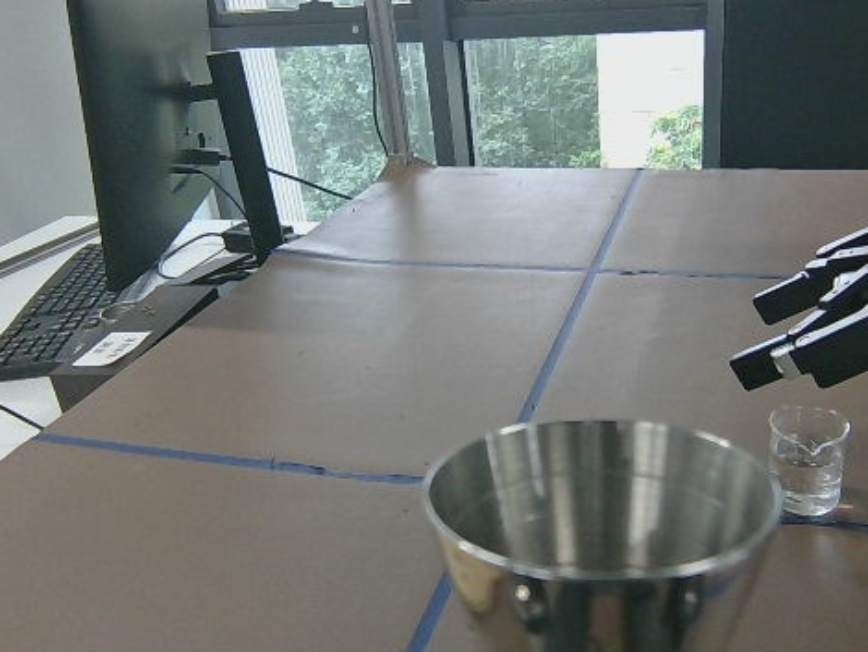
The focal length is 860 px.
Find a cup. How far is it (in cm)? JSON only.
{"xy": [809, 436], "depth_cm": 58.8}
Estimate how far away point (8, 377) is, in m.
1.027
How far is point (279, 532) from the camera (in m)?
0.585
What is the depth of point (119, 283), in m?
0.899
